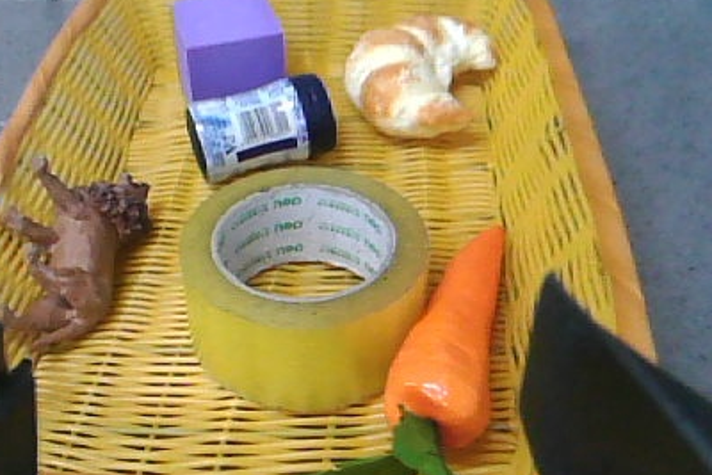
Would a block dropped immediately to the image-left of the bottle located at (260,128) crowd the space between the bottle located at (260,128) and the carrot located at (454,338)?
no

If this photo were printed on thin paper and viewed through the back against a light, would the bottle located at (260,128) appear to the left or right of the toy animal located at (73,248)?
left

In this photo, which edge of the carrot located at (454,338) faces toward the toy animal located at (73,248): right or left?
left

